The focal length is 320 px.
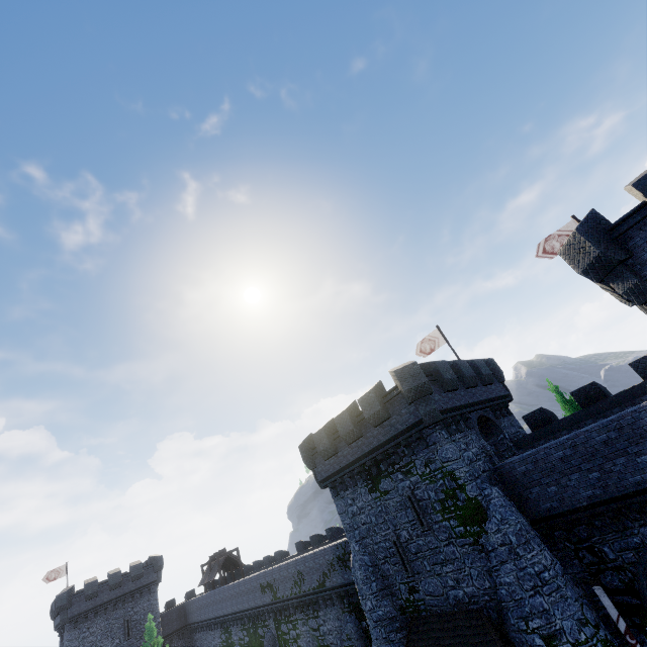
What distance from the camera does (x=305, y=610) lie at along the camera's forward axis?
90.0 feet

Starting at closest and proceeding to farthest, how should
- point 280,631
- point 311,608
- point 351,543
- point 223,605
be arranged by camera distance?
point 351,543
point 311,608
point 280,631
point 223,605

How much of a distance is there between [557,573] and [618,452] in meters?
5.52

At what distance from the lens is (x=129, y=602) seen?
42.5m

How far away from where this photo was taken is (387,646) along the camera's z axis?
16984 millimetres

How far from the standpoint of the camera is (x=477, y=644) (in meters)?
13.6

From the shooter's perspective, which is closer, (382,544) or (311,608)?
(382,544)

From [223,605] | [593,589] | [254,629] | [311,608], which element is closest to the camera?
[593,589]

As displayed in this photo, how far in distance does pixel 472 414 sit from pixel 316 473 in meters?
10.9

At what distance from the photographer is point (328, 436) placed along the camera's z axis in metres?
21.0

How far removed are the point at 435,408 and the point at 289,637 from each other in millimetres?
28521

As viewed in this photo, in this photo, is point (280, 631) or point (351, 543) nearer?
point (351, 543)

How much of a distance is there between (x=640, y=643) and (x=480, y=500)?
7350mm

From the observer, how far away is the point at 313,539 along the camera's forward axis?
33000 mm

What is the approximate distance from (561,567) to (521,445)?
6.57 metres

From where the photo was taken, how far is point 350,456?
20.0 m

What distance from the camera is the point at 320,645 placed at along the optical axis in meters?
26.1

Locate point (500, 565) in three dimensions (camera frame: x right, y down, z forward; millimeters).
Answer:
(7532, 10279, 13734)

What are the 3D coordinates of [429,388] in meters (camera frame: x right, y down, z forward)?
(5.44, 3.36, 16.67)

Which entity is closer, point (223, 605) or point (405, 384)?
point (405, 384)

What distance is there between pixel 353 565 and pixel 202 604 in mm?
36141

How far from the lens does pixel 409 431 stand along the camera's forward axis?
17.1 meters

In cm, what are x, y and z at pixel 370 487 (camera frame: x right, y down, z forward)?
(280, 979, 1928)
